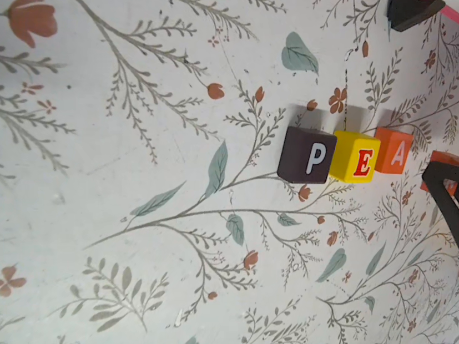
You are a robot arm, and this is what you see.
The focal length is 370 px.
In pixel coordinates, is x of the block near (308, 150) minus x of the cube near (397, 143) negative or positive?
negative
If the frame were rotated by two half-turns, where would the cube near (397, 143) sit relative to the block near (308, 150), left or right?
right
